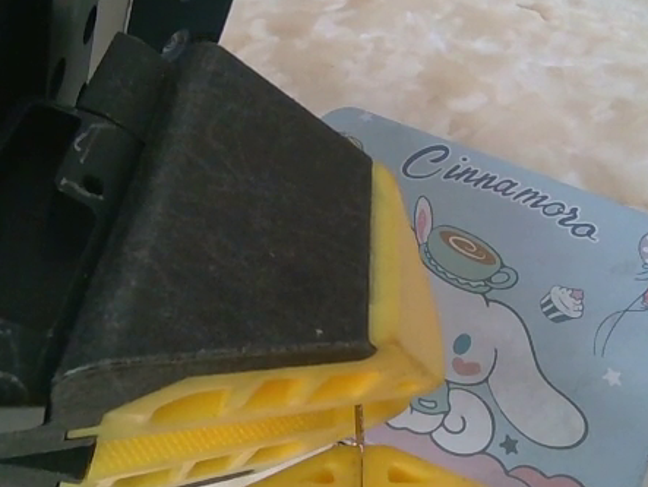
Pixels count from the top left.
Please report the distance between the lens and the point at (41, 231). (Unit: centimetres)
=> 7.5
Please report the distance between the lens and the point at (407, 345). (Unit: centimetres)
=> 7.9
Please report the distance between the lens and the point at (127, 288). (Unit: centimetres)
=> 6.5
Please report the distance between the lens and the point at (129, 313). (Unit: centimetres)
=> 6.3
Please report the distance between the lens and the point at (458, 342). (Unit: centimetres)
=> 19.7
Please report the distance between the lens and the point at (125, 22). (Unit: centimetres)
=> 12.5
